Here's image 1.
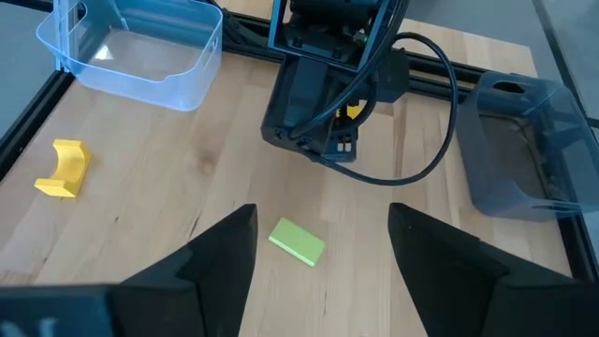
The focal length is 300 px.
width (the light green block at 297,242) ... 3.1 centimetres
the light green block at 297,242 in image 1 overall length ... 6.2 centimetres
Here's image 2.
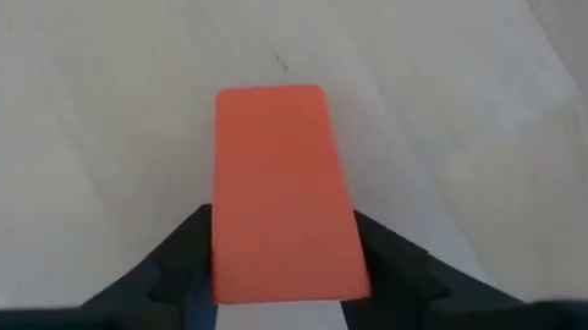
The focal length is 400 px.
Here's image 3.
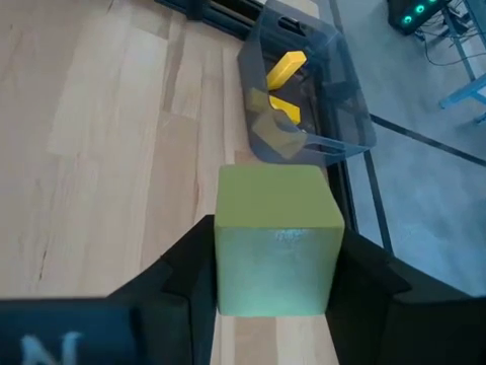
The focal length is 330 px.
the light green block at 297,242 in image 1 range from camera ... 35.1 centimetres
